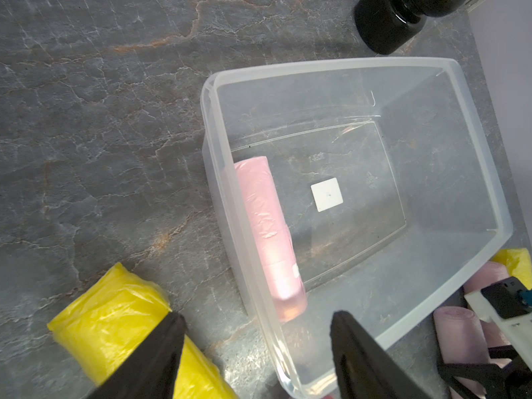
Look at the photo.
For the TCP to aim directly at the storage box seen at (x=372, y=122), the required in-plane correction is 16.9 centimeters to the right and 3.2 centimeters up.
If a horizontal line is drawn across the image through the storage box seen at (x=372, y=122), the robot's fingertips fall below it.
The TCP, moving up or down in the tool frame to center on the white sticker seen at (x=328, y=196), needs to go 3.3 centimeters down.
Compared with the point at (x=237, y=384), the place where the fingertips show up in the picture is higher.
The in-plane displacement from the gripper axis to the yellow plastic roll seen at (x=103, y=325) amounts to 9.0 centimeters to the left and 3.7 centimeters down.
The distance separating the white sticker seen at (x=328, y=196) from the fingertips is 20.3 centimeters.
